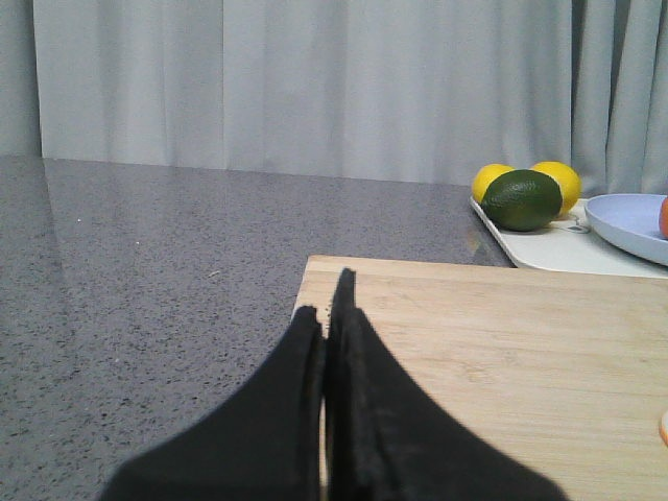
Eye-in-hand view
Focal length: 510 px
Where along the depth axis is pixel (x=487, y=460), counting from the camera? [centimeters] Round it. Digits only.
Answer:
6
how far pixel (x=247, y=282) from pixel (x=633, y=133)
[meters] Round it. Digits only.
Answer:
0.63
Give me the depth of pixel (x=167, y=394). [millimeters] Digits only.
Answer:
270
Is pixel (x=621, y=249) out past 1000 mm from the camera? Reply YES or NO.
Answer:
NO.
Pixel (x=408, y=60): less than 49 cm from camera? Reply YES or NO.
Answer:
NO.
